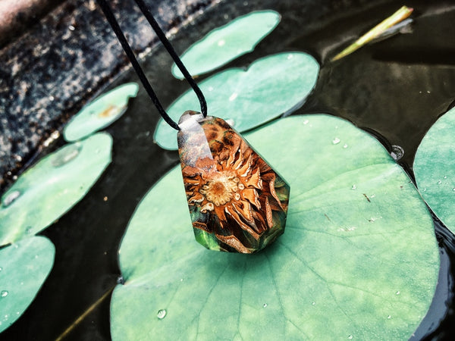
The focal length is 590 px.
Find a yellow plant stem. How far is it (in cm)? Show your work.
Pixel: (376, 31)
Endpoints: (332, 61), (412, 8)
Size in the image = sqrt((412 - 332)^2 + (61 - 8)^2) = 96 px
Real size ≈ 3.4 cm
Depth = focal length * real size / size in the image = 590 * 3.4 / 96 = 20.9 cm
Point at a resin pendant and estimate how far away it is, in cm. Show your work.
Pixel: (229, 186)
Endpoints: (188, 112), (261, 248)
Size in the image = sqrt((261 - 188)^2 + (248 - 112)^2) = 154 px
Real size ≈ 4.0 cm
Depth = focal length * real size / size in the image = 590 * 4.0 / 154 = 15.3 cm
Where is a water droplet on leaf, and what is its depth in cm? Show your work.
Pixel: (66, 154)
Endpoints: (51, 164), (80, 145)
Size in the image = sqrt((80 - 51)^2 + (164 - 145)^2) = 35 px
Real size ≈ 1.3 cm
Depth = focal length * real size / size in the image = 590 * 1.3 / 35 = 21.9 cm
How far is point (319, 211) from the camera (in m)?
0.162
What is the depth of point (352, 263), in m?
0.152
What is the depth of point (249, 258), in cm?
16.0
